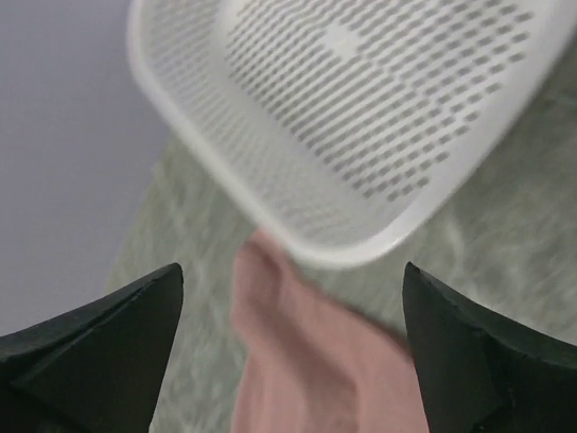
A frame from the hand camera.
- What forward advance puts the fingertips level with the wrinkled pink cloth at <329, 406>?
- 2.1 centimetres
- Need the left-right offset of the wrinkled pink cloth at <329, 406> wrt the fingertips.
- Right by 2.4 centimetres
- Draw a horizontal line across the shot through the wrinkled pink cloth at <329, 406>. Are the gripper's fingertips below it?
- No
